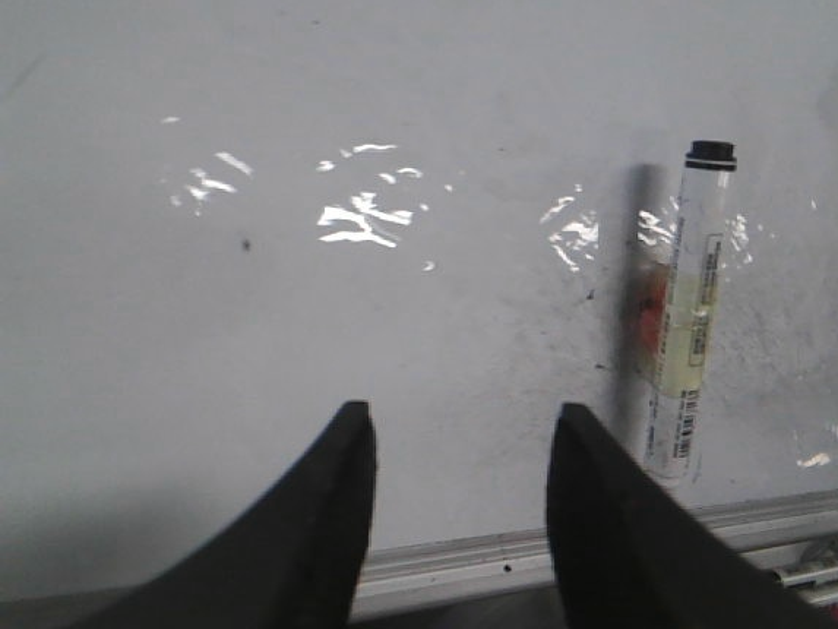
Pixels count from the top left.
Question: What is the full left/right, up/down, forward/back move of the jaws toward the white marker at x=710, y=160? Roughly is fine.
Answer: Right 8 cm, up 2 cm and forward 13 cm.

